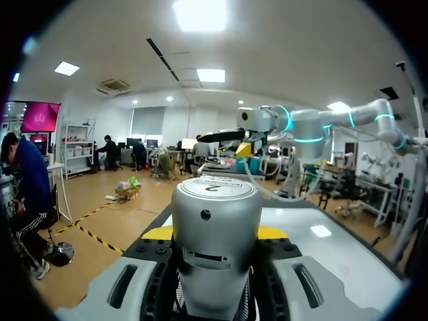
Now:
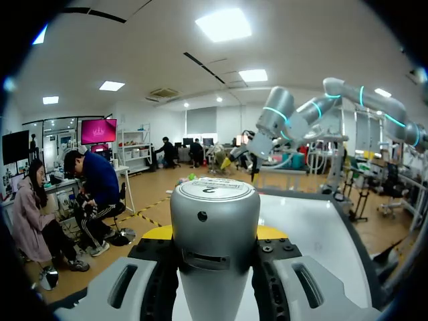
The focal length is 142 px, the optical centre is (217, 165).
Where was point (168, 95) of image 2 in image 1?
[119, 88]
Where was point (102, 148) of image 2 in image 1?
[41, 139]
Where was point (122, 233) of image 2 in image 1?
[60, 249]
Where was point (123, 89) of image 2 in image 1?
[77, 75]
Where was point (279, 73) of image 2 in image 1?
[237, 76]
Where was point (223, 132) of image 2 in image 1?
[168, 134]
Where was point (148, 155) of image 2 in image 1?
[90, 154]
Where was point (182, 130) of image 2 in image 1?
[127, 130]
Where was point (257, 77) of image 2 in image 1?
[215, 78]
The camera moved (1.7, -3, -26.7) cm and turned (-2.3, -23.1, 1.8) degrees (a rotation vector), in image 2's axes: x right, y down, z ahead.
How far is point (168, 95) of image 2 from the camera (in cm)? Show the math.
Same point in image 1: (119, 88)
Lens distortion: too large to triangulate
Depth ≈ 408.6 cm
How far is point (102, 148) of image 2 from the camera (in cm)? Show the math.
Same point in image 1: (41, 139)
Lens distortion: too large to triangulate
Depth ≈ 165.9 cm
